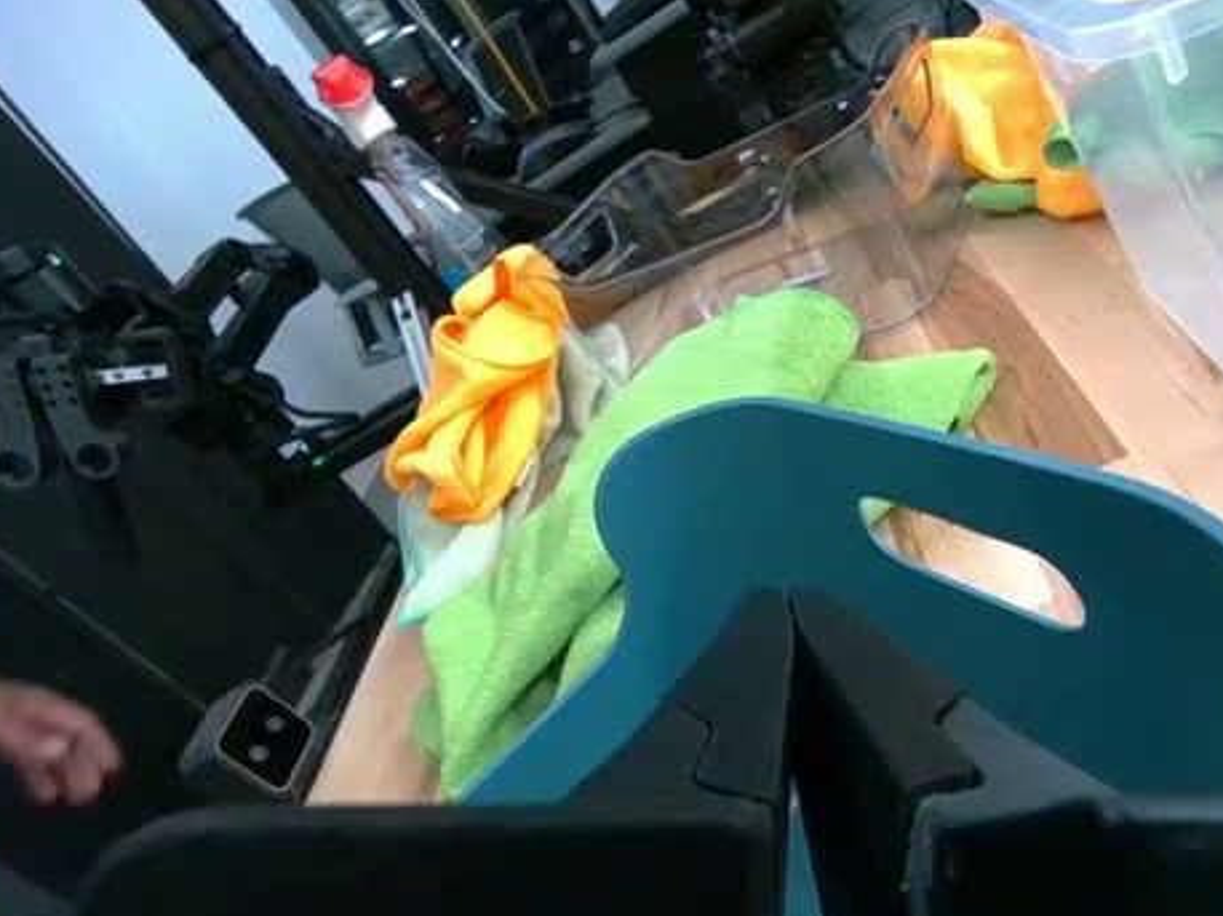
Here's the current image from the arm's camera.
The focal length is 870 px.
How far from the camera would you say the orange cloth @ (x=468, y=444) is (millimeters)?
Its depth is about 526 mm.

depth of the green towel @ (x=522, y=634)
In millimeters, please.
Around 308 mm.

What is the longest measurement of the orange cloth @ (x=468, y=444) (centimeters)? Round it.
close to 18 cm

